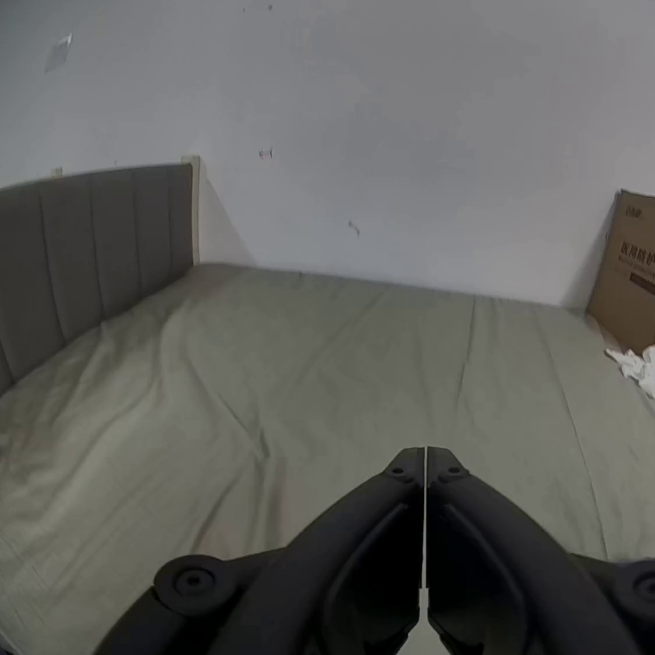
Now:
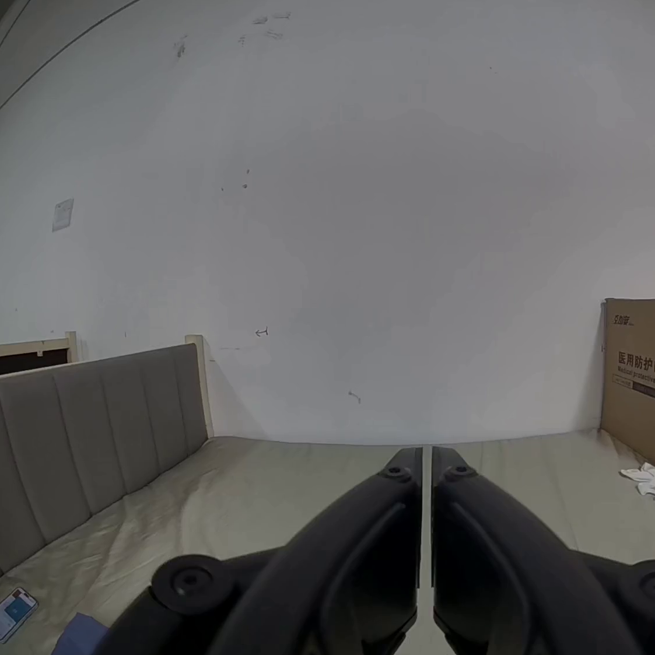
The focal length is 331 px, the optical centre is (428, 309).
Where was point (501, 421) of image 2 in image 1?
[496, 279]
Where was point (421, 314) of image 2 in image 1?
[438, 153]
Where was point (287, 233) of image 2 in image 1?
[310, 53]
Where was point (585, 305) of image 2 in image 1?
[600, 188]
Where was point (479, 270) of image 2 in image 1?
[506, 123]
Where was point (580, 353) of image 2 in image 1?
[585, 233]
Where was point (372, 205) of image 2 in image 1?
[408, 37]
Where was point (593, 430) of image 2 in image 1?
[581, 311]
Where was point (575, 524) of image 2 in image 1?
[564, 384]
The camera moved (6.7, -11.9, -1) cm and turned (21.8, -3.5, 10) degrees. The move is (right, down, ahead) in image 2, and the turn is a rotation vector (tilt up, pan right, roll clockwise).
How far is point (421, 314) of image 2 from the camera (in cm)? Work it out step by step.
Match in image 1: (438, 153)
Lens distortion: too large to triangulate
Depth ≈ 111.6 cm
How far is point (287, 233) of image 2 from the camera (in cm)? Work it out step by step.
Match in image 1: (310, 53)
Lens distortion: too large to triangulate
Depth ≈ 108.9 cm
